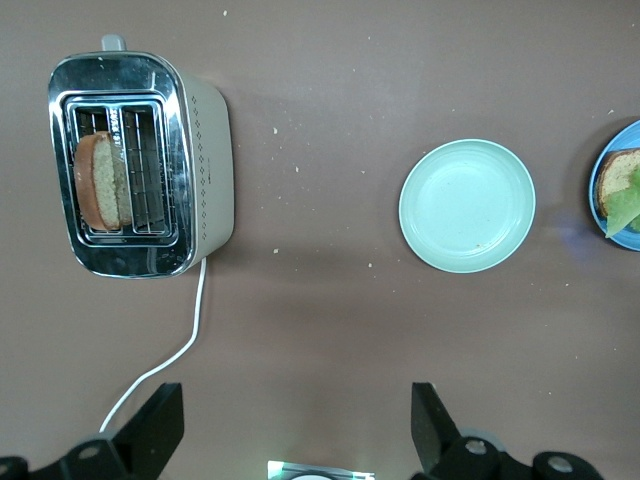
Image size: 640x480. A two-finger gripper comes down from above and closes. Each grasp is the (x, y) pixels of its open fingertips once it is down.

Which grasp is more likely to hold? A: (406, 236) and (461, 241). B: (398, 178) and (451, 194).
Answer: B

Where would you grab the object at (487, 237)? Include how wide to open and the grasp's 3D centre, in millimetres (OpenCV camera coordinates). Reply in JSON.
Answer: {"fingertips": [[468, 195], [495, 137]], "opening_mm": 90, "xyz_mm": [236, -115, 574]}

